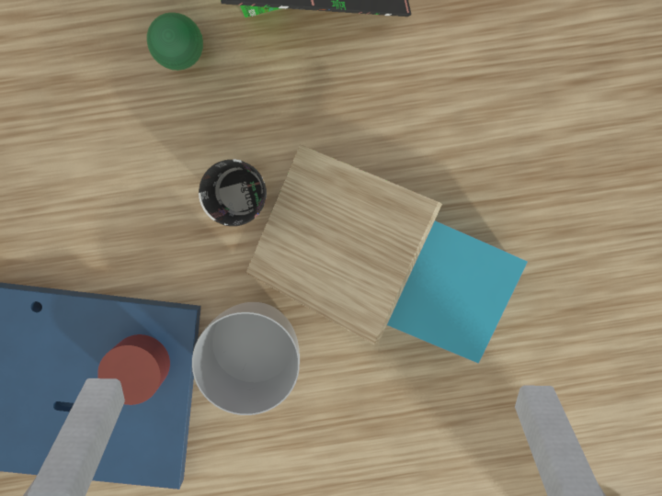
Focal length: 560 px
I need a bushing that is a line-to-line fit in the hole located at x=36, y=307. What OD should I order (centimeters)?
about 1.0 cm
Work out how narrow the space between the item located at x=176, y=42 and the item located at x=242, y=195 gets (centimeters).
about 8.1 cm
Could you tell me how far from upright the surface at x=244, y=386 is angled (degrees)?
about 10 degrees
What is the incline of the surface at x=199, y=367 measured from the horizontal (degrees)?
about 88 degrees
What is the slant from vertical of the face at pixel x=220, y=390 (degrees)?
about 4 degrees
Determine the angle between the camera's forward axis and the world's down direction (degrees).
about 8 degrees
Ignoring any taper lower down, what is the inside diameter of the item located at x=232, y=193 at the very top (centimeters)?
about 4.8 cm
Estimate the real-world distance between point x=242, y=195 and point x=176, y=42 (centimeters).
about 12.7 cm
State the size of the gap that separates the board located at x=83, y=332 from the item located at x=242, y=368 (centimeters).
about 1.0 cm
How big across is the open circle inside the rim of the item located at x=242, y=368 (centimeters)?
about 8.1 cm
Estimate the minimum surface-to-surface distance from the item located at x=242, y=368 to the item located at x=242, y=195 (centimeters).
about 6.6 cm
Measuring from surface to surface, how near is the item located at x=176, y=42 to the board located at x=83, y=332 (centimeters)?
about 19.2 cm
